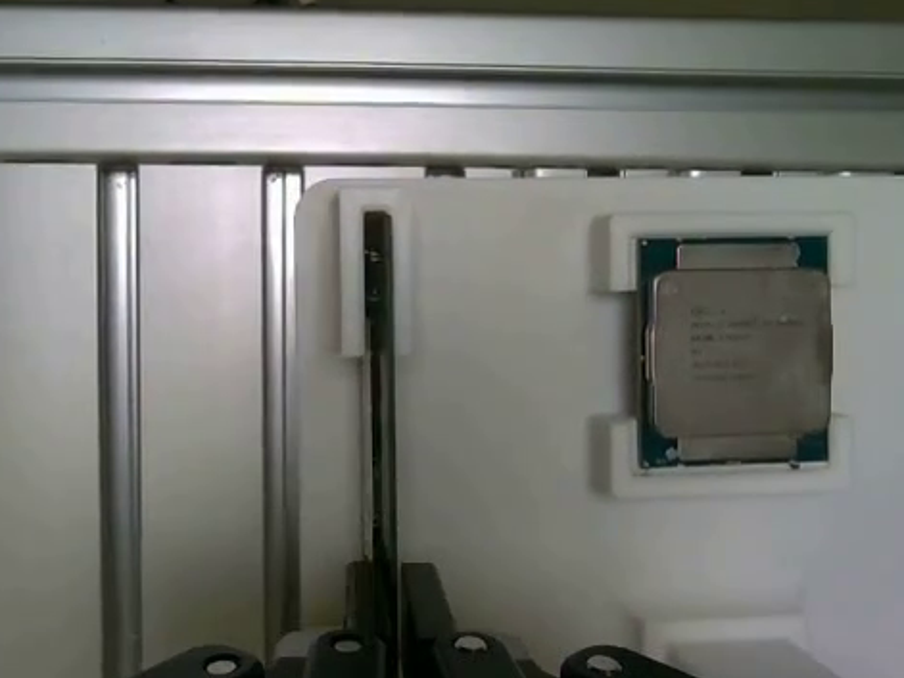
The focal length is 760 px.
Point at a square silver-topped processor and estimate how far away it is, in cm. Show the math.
Position in the image: (739, 340)
Opposite edges: (647, 357), (830, 357)
Size in pixels = 830 - 647 = 183 px
Actual size ≈ 4.1 cm
Distance from the camera = focal length × actual size / size in pixels = 760 × 4.1 / 183 = 17.0 cm
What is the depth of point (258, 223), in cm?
18.2
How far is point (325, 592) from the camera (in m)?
0.18
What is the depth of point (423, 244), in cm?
17.6
